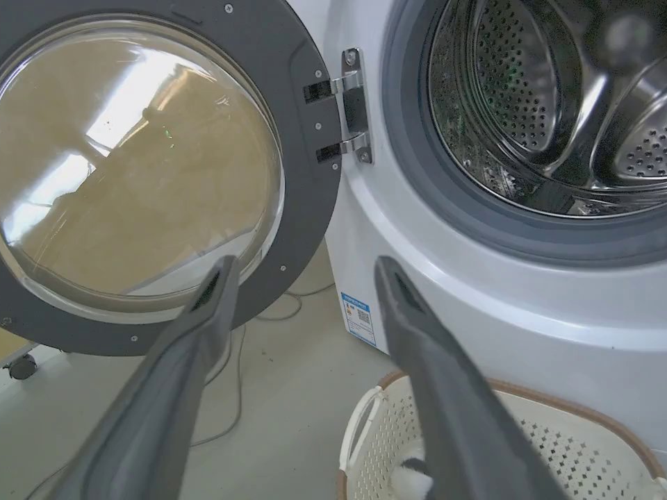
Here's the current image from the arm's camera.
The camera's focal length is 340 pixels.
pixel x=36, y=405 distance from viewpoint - 71.4 centimetres
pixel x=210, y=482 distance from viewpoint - 53.7 centimetres
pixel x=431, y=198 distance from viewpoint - 43.5 centimetres
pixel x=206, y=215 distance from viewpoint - 37.6 centimetres
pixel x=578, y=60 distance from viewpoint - 56.8 centimetres
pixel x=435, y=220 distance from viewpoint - 44.8 centimetres
